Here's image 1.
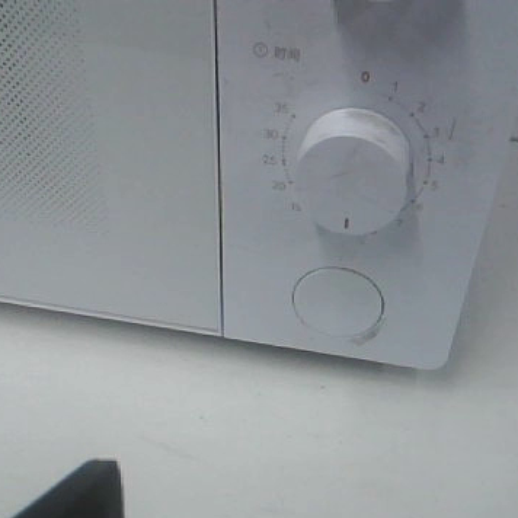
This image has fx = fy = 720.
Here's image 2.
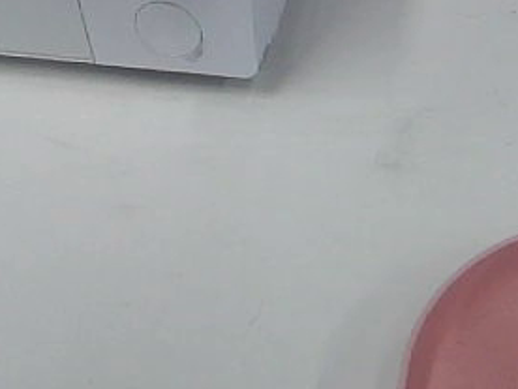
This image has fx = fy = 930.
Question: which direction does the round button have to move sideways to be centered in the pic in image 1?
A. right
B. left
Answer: B

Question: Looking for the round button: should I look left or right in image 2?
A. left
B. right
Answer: A

